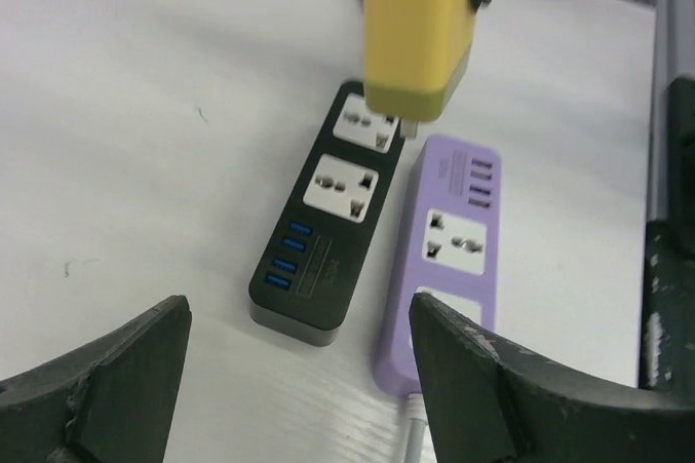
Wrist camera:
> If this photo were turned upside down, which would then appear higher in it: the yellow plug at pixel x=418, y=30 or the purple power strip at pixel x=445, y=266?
The purple power strip.
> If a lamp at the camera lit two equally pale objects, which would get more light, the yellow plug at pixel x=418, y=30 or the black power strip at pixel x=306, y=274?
The yellow plug.
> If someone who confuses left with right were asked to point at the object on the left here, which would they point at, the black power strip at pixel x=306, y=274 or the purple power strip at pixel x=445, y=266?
The purple power strip.
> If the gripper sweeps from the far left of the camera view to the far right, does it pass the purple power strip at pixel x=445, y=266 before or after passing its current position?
After.
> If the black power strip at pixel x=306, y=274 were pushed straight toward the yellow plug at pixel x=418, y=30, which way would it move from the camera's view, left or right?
Right.
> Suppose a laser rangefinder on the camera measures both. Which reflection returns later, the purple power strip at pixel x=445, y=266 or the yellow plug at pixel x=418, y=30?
The purple power strip.
